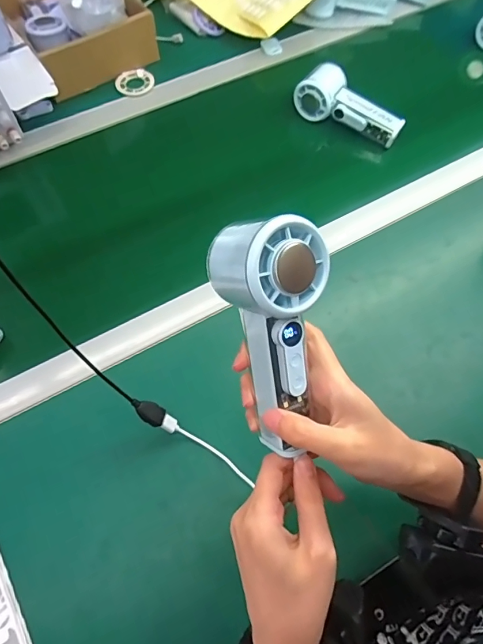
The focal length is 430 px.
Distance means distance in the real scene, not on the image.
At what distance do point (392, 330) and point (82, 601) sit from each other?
0.40 metres

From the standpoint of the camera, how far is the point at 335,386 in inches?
10.43

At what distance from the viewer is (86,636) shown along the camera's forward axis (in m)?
0.36

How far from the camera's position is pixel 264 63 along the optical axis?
68.4cm

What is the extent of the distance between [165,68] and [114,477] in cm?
63.5

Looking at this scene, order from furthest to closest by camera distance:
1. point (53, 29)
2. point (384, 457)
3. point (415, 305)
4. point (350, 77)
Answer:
point (350, 77)
point (53, 29)
point (415, 305)
point (384, 457)

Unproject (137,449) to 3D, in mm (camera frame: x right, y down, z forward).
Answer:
(-101, 124, 414)

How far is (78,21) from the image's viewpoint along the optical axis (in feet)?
1.90

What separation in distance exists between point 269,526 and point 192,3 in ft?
2.64

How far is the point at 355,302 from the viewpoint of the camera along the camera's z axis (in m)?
0.49

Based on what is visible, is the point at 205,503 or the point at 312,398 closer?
the point at 312,398

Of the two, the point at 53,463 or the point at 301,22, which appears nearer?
the point at 53,463

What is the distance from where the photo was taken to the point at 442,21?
2.982 ft

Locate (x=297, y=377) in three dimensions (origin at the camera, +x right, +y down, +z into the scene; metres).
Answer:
(0.035, 0.035, 0.268)

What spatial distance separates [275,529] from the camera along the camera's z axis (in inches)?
9.90

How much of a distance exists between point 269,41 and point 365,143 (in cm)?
24.8

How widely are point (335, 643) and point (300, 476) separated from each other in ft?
0.38

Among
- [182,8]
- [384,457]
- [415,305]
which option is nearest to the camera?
[384,457]

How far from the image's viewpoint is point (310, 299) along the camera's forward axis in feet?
0.83

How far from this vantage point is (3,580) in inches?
14.60

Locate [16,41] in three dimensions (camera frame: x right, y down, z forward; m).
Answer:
(-0.315, -0.393, 0.597)

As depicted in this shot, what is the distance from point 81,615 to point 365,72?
4.091 feet

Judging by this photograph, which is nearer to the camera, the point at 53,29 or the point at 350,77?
the point at 53,29
